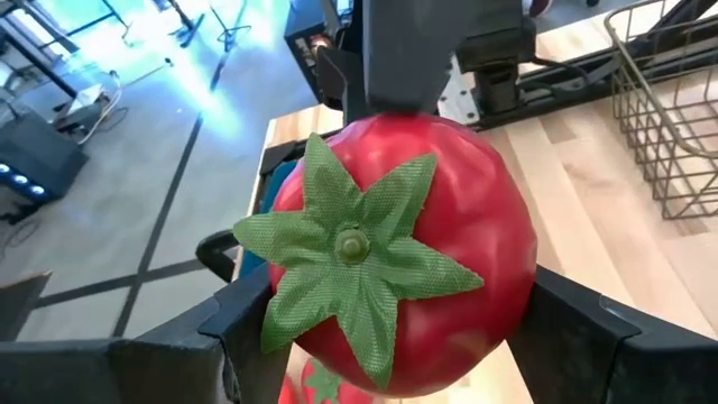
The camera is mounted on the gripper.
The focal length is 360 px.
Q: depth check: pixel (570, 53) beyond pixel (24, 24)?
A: no
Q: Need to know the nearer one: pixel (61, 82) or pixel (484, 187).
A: pixel (484, 187)
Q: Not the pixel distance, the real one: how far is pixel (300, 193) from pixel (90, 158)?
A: approximately 369.4 centimetres
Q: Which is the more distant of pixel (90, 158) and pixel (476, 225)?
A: pixel (90, 158)
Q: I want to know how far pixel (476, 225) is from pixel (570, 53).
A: approximately 58.8 centimetres
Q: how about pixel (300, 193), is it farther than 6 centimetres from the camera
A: yes
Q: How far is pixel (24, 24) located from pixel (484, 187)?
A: approximately 550.2 centimetres
